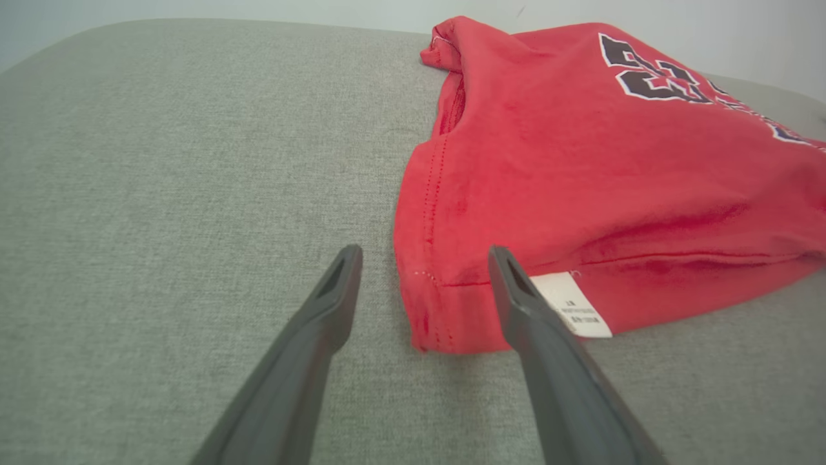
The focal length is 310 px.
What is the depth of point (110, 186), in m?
0.152
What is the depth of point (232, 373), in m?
0.113
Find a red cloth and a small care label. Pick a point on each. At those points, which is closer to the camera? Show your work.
Red cloth: pixel (597, 163), depth ≈ 17.6 cm
Small care label: pixel (557, 288), depth ≈ 13.2 cm
Depths: 13.2 < 17.6
Closer: small care label
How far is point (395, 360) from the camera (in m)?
0.121
